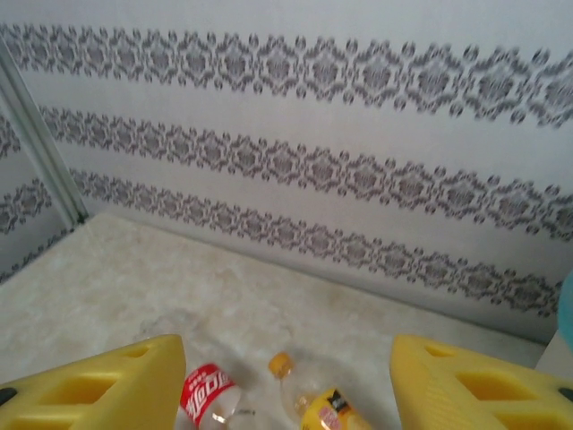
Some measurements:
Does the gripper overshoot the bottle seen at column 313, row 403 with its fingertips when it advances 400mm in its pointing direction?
Yes.

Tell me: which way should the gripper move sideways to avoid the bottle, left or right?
left

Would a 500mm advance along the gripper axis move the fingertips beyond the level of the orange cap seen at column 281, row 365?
Yes.

